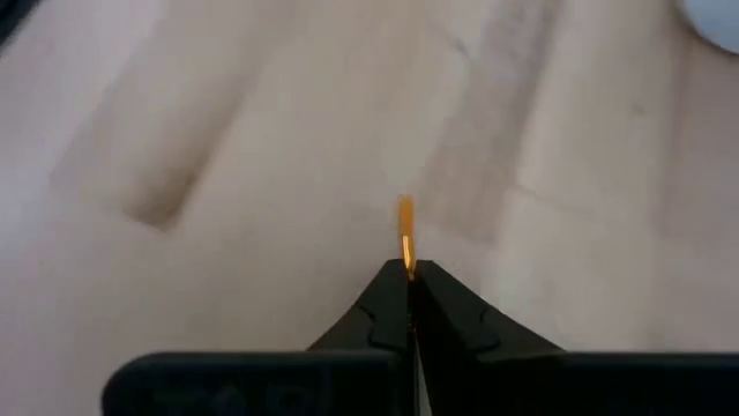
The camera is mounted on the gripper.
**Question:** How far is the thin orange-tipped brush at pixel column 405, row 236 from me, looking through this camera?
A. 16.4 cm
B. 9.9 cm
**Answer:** B.

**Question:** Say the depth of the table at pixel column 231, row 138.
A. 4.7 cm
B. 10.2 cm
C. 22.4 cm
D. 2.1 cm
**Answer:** B.

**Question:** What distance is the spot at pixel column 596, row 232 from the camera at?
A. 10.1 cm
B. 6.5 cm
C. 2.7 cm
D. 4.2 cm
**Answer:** A.

